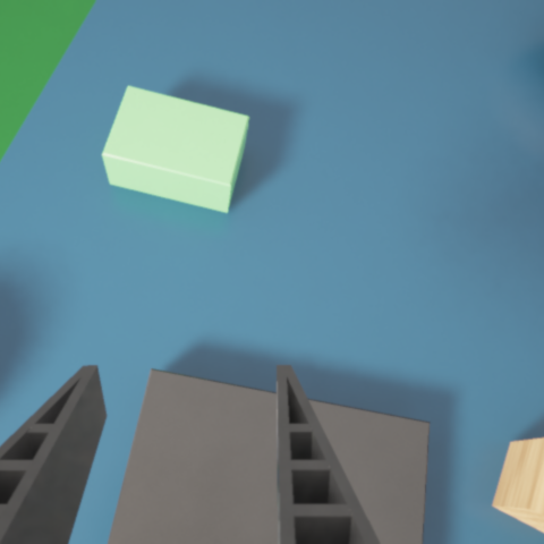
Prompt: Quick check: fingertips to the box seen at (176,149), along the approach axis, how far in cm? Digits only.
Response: 16.9

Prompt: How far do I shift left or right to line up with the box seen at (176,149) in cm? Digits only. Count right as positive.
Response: -2.7

